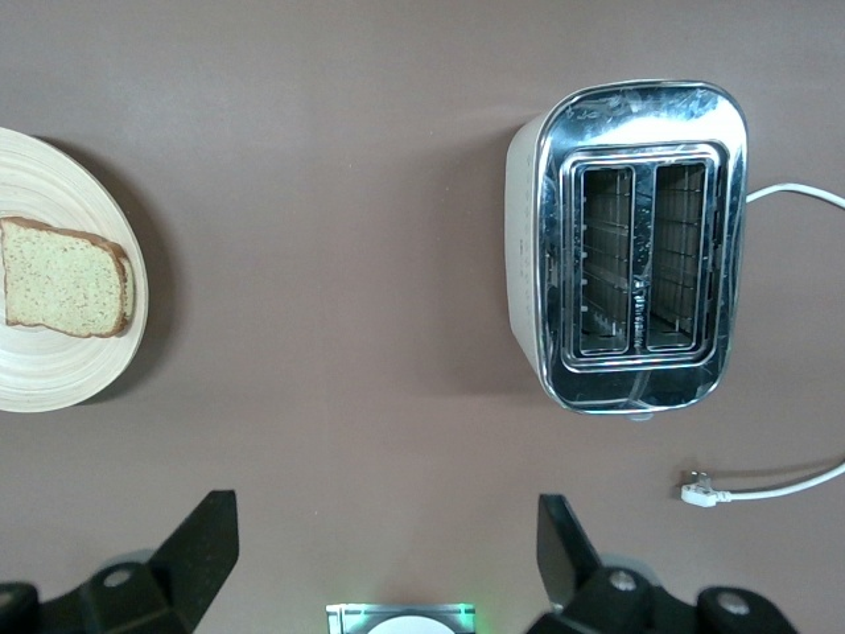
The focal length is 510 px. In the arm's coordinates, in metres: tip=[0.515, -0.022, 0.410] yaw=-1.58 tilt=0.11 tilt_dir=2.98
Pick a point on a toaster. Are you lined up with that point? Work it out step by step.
Toaster: at (626, 178)
Where the gripper would land: (418, 288)
Error right in the image ≈ 0.158 m
Error up in the image ≈ 0.109 m
Image right, in the arm's axes = (cos(yaw), sin(yaw)) = (cos(-1.58), sin(-1.58)) = (-0.009, -1.000)
Image up, in the arm's axes = (-sin(yaw), cos(yaw)) = (1.000, -0.009)
Move = error right × image right + error up × image up = 0.158 × (-0.009, -1.000) + 0.109 × (1.000, -0.009) = (0.108, -0.159) m
New position = tip + move = (0.515, -0.022) + (0.108, -0.159) = (0.623, -0.181) m
Length of the move = √(0.108² + (-0.159)²) = 0.192 m
Lined up (within 0.02 m)? 0.192 ≥ 0.02, so no
